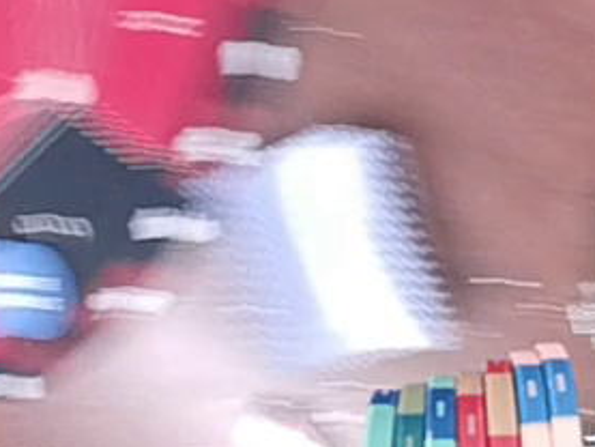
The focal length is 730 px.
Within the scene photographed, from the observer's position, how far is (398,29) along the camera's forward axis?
29.8 cm

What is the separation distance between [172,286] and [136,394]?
5.8 cm

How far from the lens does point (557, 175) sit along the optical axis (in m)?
0.282

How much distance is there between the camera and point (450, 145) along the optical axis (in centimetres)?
29.4

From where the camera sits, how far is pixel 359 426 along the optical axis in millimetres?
311

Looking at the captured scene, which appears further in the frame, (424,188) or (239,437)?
(239,437)

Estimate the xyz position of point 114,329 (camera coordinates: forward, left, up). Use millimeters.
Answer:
(343, 88, -52)

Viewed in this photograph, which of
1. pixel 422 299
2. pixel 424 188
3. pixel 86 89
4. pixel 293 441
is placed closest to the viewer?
pixel 422 299

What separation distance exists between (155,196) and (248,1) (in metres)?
0.097

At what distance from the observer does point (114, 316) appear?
1.125 ft

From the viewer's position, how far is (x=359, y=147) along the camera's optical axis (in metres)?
0.277

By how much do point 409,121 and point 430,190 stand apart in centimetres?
3.0

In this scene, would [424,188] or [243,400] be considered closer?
[424,188]

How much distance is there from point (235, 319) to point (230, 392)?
0.034 meters

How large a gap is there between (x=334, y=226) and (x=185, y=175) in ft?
0.270

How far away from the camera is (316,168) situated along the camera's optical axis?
285 millimetres

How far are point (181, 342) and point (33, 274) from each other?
8.6 centimetres

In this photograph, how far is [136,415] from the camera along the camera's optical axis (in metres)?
0.344

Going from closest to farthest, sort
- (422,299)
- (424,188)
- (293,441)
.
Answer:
(422,299) < (424,188) < (293,441)

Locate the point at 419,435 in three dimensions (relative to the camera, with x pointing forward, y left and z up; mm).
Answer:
(85, -14, -26)

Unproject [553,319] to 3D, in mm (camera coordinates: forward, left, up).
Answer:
(285, -103, -41)

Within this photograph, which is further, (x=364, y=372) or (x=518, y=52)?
(x=364, y=372)

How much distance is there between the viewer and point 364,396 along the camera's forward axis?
310mm
